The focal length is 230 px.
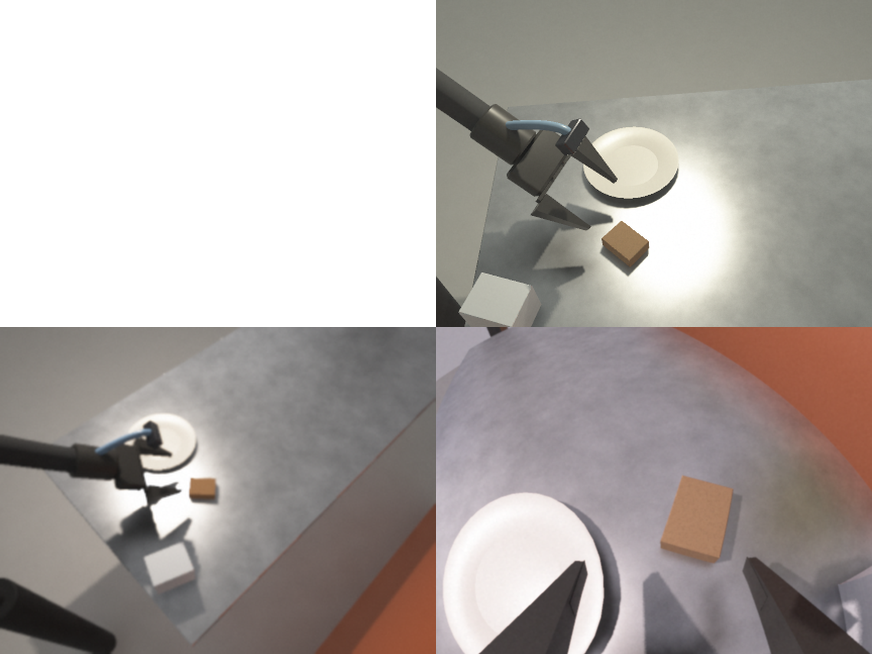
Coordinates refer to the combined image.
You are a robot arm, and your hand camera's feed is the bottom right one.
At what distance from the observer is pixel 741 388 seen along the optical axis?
0.30 meters

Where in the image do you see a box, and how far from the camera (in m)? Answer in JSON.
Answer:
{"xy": [698, 520], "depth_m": 0.178}

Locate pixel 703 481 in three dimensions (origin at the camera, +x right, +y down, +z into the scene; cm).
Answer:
(4.3, -0.7, 19.6)

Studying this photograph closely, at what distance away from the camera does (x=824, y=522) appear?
7.54 inches

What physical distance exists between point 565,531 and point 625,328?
1.688ft

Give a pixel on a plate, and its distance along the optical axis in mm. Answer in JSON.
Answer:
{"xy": [517, 569], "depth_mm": 174}

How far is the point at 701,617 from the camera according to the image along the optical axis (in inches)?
6.23

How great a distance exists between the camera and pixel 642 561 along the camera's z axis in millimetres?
184

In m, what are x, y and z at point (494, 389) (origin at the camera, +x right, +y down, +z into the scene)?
(-0.325, -0.205, 0.351)

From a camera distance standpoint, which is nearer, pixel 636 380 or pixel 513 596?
pixel 513 596

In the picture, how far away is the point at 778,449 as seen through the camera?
0.24 metres

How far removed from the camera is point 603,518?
205 mm

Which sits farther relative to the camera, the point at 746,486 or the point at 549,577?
the point at 746,486

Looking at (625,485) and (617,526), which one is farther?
(625,485)

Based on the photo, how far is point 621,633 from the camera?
15.3 centimetres

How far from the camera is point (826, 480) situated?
0.22 m

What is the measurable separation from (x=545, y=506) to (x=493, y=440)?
17.6 centimetres

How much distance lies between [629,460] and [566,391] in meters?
0.18

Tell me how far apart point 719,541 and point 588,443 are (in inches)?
7.08
